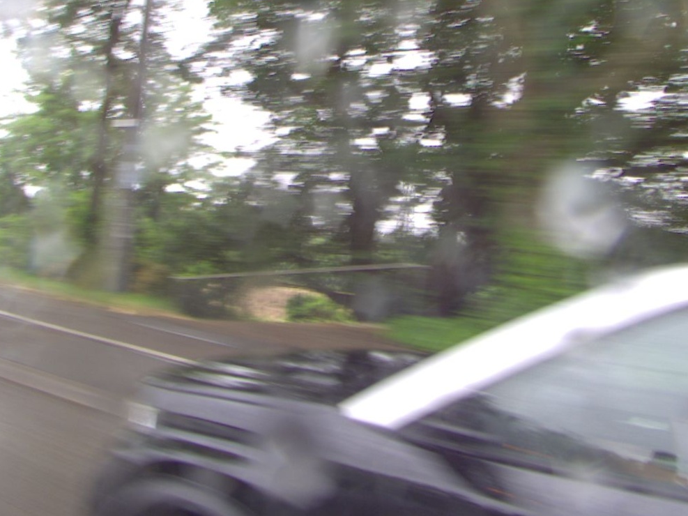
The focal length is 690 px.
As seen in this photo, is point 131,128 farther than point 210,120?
No

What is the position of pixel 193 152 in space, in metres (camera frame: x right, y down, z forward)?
(-8.29, -5.61, 37.78)

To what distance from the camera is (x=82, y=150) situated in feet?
116

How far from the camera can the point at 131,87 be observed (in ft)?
37.2

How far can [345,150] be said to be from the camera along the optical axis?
42.0ft

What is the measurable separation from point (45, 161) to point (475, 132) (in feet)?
90.3

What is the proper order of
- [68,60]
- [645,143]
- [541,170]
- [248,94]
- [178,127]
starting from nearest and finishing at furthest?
1. [541,170]
2. [248,94]
3. [645,143]
4. [68,60]
5. [178,127]

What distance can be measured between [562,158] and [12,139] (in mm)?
31780

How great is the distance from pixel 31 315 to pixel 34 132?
30370 mm

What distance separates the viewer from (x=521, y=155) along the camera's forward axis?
860 centimetres

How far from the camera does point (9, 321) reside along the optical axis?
896 cm

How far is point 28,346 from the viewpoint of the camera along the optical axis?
758 cm

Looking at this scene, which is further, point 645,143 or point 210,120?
point 210,120

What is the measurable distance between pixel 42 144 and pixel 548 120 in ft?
109

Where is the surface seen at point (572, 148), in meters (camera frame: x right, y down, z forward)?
(2.80, -1.30, 8.46)

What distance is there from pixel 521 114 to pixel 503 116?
0.86 feet

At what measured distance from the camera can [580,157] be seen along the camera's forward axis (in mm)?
8459

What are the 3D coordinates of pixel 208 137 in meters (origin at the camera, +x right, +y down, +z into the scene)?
(-7.44, -6.44, 37.78)

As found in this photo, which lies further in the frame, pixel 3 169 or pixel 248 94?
pixel 3 169

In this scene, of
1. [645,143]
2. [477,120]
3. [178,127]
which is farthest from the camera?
[178,127]

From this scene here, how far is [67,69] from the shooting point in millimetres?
21911

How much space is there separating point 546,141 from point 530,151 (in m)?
0.22

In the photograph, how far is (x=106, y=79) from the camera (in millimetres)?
21534
